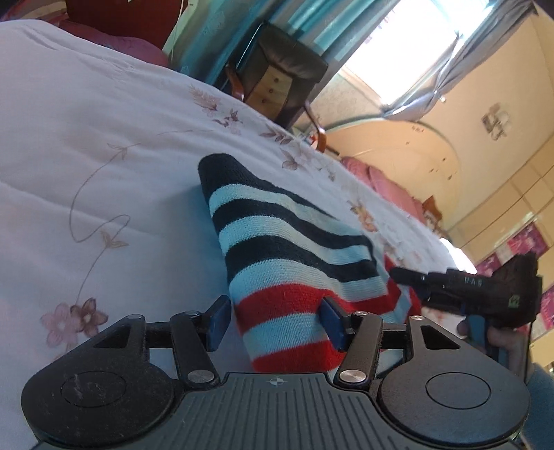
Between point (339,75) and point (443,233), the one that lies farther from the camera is point (443,233).
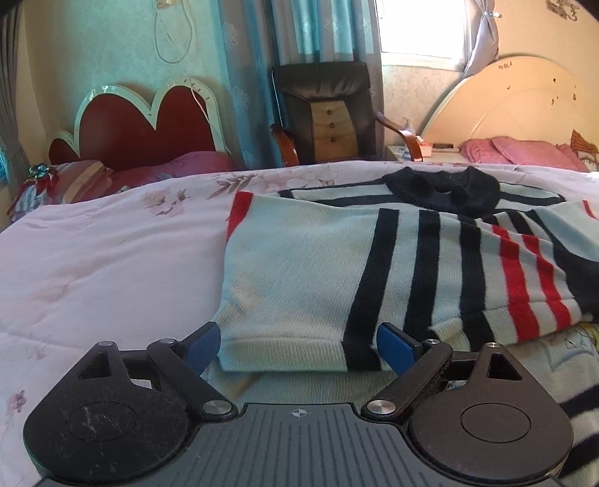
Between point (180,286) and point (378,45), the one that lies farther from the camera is point (378,45).
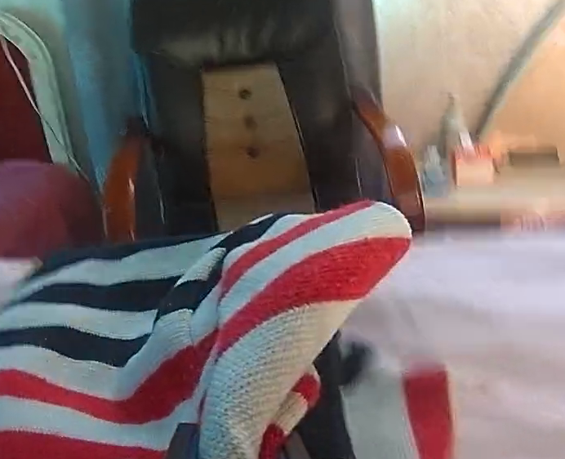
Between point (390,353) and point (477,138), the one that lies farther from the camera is point (477,138).
